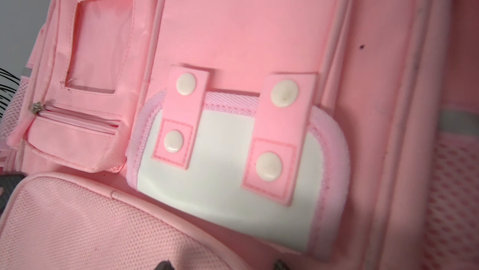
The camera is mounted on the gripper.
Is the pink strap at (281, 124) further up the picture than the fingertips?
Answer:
Yes.
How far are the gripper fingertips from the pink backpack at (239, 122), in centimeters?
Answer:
About 6.0cm from the pink backpack at (239, 122).
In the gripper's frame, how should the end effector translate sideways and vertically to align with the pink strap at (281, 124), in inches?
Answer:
Move 1.0in to the right and 2.2in up.
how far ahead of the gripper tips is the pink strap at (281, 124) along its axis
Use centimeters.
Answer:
Roughly 1.8cm.
